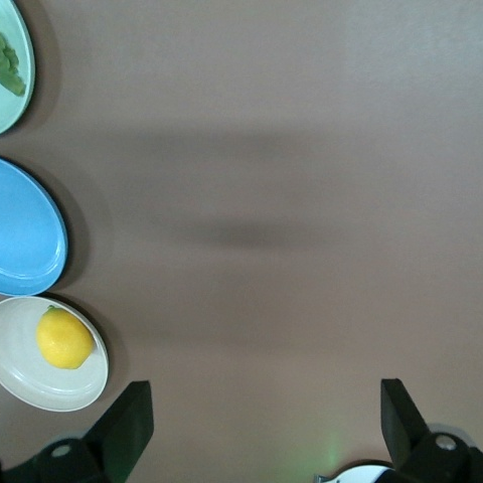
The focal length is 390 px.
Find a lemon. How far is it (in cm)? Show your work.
Position in the image: (65, 338)
Edge pixels: (39, 320), (85, 359)
Size in the image = √((85 - 39)² + (359 - 320)²) = 60 px
Real size ≈ 8.0 cm
Distance = focal length × real size / size in the image = 390 × 8.0 / 60 = 52.0 cm
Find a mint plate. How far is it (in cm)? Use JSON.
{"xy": [4, 105], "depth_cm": 44.7}
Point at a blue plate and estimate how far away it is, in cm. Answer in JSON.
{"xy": [8, 225], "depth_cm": 52.1}
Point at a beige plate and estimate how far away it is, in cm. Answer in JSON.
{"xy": [14, 375], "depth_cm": 59.6}
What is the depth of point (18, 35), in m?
0.418
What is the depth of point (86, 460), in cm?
9.9
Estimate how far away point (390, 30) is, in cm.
37.0
